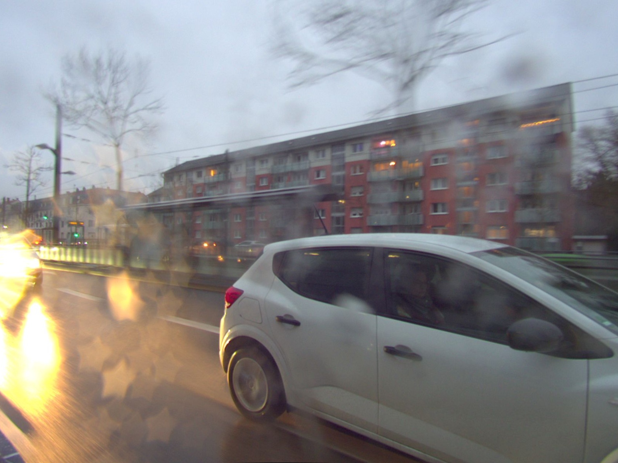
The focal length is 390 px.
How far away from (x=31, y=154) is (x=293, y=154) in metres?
36.1

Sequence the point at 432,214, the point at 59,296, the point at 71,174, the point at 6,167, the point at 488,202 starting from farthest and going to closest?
the point at 432,214 → the point at 488,202 → the point at 6,167 → the point at 71,174 → the point at 59,296

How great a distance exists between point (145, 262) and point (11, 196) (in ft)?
15.1

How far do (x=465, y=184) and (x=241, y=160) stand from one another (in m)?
34.3

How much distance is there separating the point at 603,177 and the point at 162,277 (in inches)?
1364

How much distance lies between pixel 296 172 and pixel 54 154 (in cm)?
3805

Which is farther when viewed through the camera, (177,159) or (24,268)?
(177,159)

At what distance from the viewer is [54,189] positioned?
19.5m

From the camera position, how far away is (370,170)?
47.9 metres

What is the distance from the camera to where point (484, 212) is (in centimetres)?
4013

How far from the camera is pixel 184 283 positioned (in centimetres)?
1125

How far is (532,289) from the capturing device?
10.0 feet

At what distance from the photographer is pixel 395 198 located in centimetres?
4564

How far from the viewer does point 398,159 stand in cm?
4614

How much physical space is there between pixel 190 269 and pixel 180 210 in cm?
319

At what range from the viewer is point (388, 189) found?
47.8 metres

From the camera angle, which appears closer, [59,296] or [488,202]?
[59,296]

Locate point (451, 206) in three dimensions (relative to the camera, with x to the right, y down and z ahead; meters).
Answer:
(15.09, -2.62, 42.08)

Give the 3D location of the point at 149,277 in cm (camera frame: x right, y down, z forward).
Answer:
(-528, 149, 1247)

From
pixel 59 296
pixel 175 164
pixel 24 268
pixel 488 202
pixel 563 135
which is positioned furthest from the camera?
pixel 488 202

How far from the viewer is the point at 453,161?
138 feet

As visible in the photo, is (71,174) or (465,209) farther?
(465,209)

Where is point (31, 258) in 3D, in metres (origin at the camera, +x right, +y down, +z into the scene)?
(-8.77, 0.82, 11.65)
